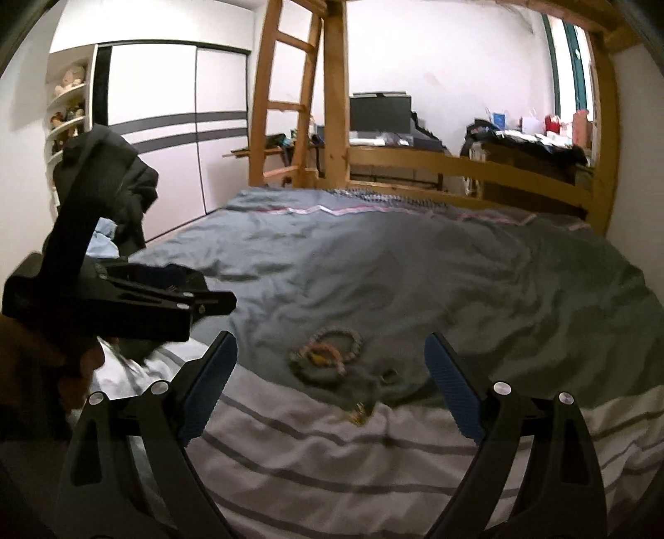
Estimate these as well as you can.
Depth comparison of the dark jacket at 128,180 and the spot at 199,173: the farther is the spot at 199,173.
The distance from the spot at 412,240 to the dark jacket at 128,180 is 1451 mm.
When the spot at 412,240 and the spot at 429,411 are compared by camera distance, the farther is the spot at 412,240.
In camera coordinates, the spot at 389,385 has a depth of 259 mm.
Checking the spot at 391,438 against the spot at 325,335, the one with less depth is the spot at 391,438.
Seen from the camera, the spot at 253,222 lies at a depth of 645 mm.
